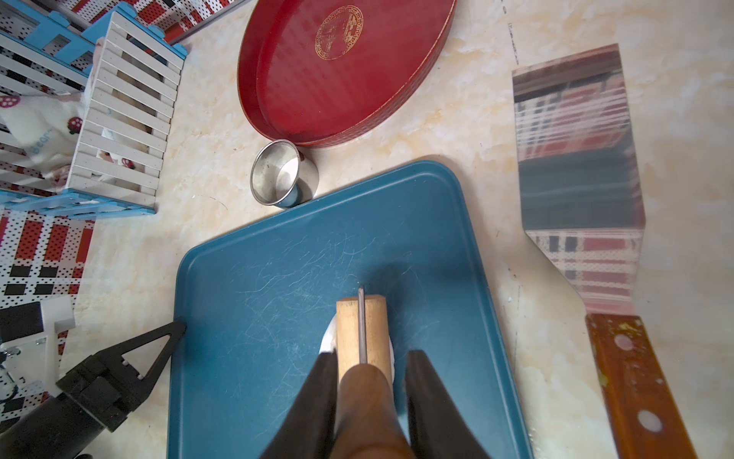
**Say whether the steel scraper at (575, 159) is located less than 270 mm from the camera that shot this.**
yes

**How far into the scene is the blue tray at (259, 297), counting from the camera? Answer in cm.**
29.6

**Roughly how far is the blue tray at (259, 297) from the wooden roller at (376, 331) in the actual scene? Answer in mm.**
176

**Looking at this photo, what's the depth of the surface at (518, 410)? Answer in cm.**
17.5

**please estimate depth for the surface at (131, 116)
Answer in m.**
0.416

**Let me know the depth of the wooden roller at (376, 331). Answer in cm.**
18.1

